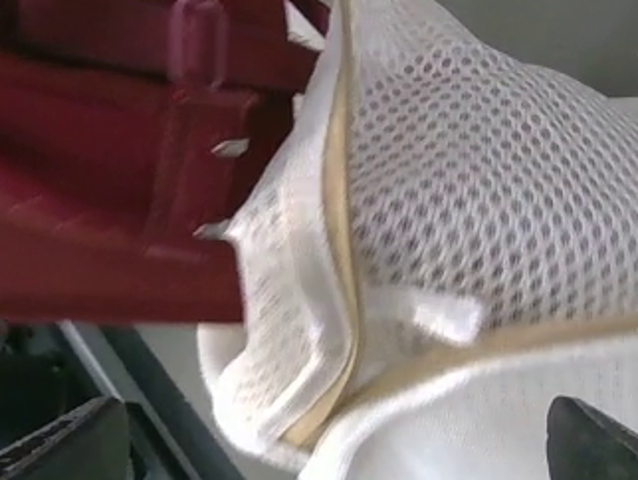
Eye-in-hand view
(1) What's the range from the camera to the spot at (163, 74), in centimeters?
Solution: 14.6 centimeters
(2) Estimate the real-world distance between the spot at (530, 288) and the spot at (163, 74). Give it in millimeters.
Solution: 90 millimeters
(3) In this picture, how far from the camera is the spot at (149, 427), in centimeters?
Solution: 46.0 centimeters
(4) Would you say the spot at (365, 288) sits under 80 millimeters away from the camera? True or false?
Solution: false
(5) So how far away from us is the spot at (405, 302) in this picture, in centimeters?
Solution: 16.9 centimeters
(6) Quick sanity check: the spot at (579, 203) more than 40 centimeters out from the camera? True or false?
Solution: false
